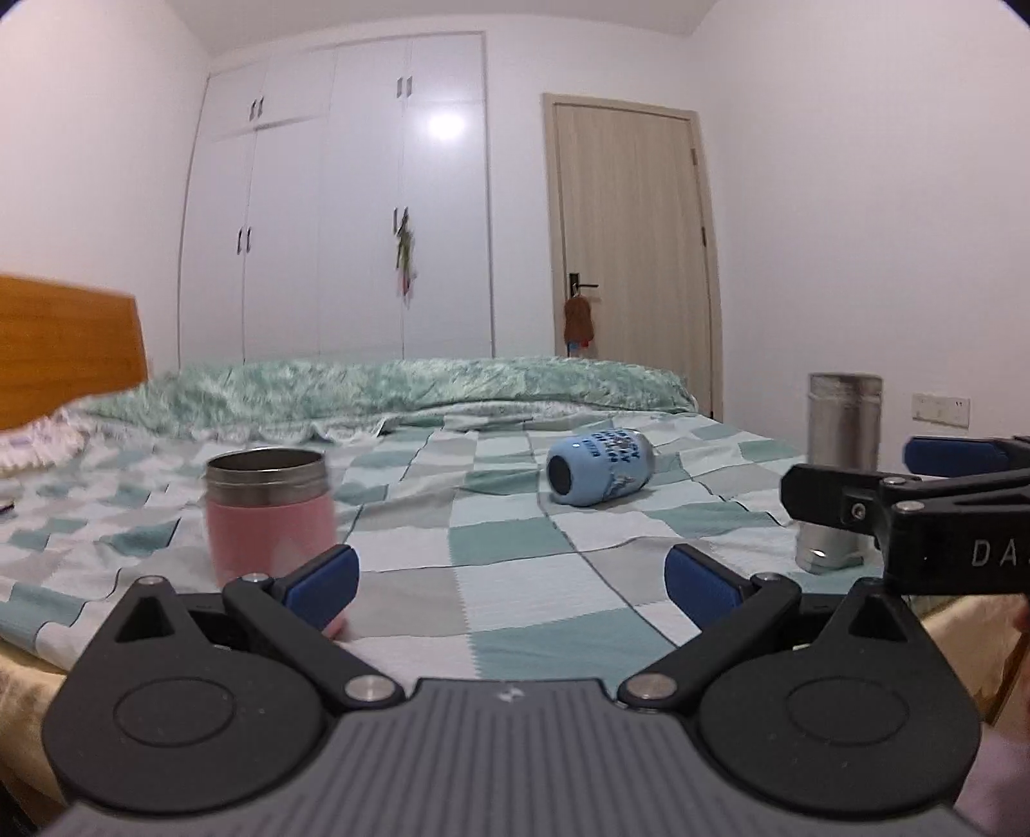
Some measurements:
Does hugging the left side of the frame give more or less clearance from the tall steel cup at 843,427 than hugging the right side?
More
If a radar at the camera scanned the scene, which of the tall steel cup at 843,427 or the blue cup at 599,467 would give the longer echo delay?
The blue cup
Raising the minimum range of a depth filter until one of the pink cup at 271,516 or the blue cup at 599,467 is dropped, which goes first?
The pink cup
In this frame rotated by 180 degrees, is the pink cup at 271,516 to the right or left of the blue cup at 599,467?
Right
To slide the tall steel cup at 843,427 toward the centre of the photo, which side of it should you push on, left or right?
Right
